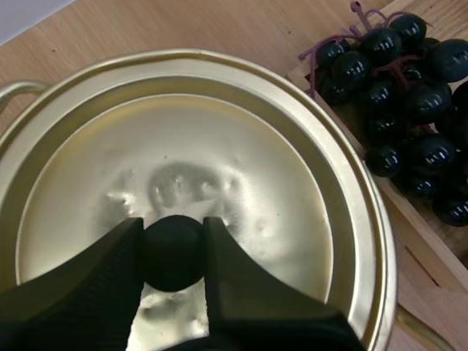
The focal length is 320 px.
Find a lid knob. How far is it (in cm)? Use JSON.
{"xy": [174, 265], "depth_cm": 11.4}
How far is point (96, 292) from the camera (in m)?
0.079
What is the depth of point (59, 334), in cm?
6.1
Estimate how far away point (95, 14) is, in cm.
23.9
